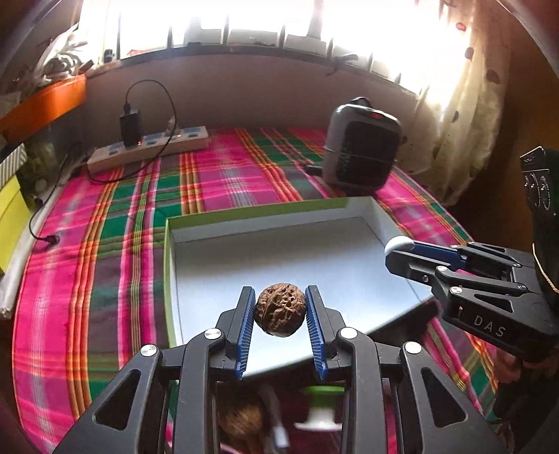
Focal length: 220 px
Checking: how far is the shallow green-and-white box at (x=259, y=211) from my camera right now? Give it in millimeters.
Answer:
About 216 millimeters from the camera.
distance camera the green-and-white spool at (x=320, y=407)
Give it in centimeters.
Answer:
It's 10.5 centimeters away.
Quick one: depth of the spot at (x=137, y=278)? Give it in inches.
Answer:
That's 6.8 inches.
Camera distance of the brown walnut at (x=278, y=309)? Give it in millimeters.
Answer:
That's 102 millimeters.
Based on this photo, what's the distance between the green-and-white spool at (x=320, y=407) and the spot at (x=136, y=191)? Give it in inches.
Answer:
It comes to 13.0 inches.
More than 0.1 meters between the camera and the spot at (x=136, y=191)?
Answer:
yes
